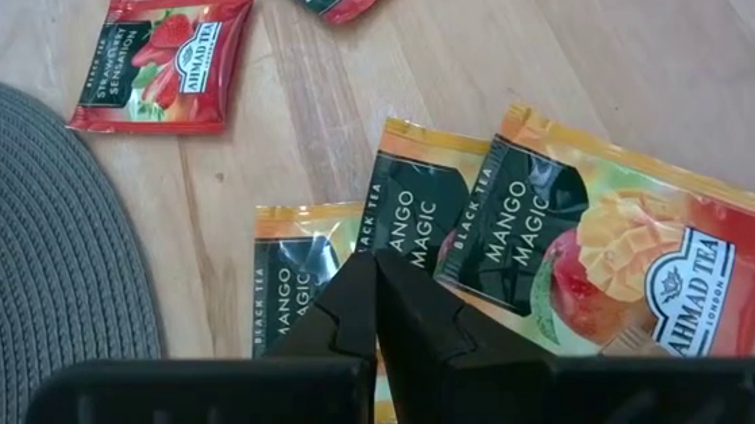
[request] If a spotlight crossed the photo starting at the right edge, would it light the logo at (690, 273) before or after lighting the centre?
[reply] before
[request] Cropping in from just one edge, from which edge, bottom or top, would the logo survive longer than the top red strawberry sachet at (155, 91)?
[reply] top
[request] Leave the leftmost of the two items and take the other. Which one gets taken, the logo or the top red strawberry sachet at (155, 91)?
[reply] the logo
[request] If the arm drove the camera straight at either of the top red strawberry sachet at (155, 91) or the logo at the same speed, which would leave less time to stop before impact?
[reply] the logo
